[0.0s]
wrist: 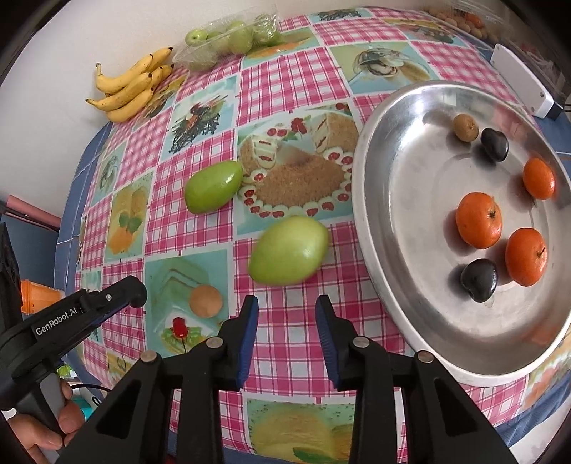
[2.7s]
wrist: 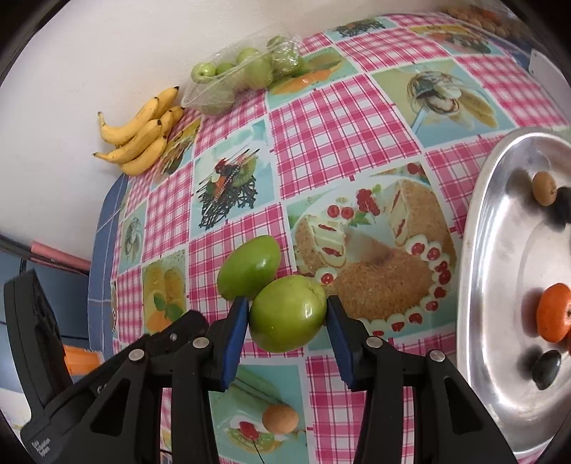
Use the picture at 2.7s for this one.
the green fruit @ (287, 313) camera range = 10.0 cm
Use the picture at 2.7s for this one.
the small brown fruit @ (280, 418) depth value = 11.9 cm
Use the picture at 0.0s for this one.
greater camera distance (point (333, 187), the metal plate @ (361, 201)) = Point (333, 187)
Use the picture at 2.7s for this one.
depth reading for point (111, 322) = 32.6 cm
